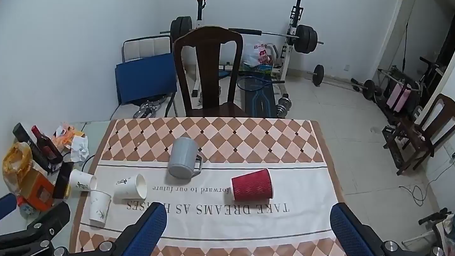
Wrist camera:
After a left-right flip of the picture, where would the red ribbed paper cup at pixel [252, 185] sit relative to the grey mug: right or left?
left
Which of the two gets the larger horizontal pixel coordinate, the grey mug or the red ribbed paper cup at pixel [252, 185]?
the red ribbed paper cup
